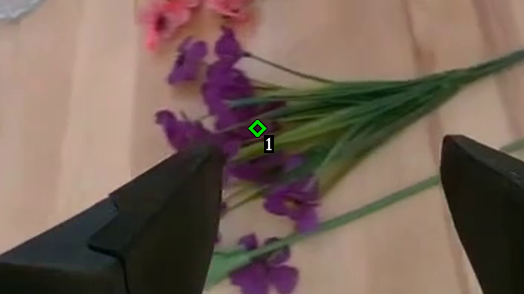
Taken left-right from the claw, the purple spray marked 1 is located 29 mm to the left.
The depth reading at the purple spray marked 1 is 281 mm.
